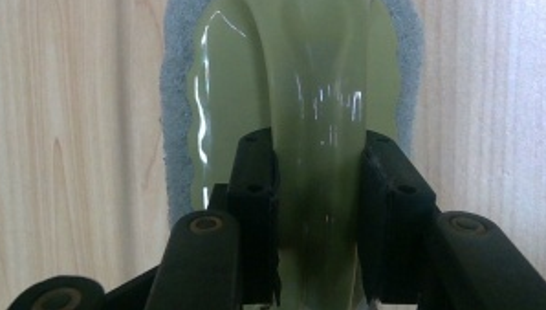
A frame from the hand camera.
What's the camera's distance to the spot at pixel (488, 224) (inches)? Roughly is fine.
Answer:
3 in
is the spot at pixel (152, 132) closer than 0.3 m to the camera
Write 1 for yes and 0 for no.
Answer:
1
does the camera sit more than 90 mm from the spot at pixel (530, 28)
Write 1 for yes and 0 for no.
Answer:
1
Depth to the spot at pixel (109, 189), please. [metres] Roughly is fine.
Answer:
0.22 m
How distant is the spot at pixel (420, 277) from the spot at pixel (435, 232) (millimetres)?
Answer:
12 mm
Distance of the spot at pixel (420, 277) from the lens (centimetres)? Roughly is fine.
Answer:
8 cm
